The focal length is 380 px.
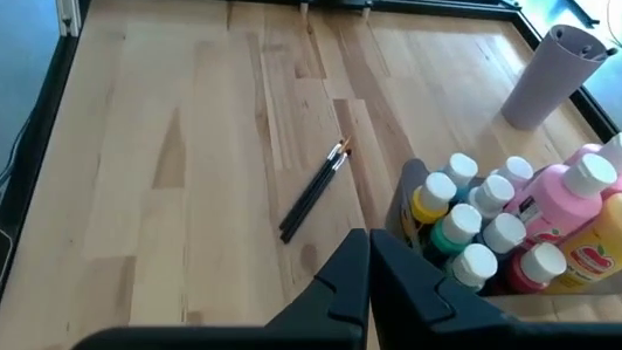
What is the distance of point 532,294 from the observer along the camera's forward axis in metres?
0.296

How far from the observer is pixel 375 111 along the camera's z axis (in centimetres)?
50.3

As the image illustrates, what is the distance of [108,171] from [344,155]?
0.250 metres

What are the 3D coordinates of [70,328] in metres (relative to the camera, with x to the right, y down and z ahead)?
(-0.187, 0.120, 0.306)

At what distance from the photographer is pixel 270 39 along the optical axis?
0.563 m

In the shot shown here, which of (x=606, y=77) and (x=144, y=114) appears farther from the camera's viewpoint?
(x=606, y=77)

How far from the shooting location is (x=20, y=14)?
0.518m

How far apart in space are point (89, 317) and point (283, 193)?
0.199 metres

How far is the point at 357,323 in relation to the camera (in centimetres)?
5.6

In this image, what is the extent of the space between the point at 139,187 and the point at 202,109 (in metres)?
0.124

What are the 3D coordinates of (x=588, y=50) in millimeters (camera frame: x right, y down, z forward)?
(350, -156, 451)

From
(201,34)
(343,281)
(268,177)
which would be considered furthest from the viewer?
(201,34)

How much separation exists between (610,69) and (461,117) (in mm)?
2532

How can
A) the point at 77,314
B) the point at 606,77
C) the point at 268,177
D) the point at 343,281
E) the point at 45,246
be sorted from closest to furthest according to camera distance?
1. the point at 343,281
2. the point at 77,314
3. the point at 45,246
4. the point at 268,177
5. the point at 606,77

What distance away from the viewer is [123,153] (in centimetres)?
41.0

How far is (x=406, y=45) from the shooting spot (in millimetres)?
609

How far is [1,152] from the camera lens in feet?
1.278

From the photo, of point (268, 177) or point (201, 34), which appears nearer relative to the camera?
point (268, 177)

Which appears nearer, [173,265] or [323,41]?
[173,265]

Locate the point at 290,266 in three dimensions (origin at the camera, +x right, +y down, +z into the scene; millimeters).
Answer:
(-18, 86, 360)

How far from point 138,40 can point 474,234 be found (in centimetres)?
48.1

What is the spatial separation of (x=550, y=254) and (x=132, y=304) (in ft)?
1.116

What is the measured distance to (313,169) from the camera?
432 millimetres
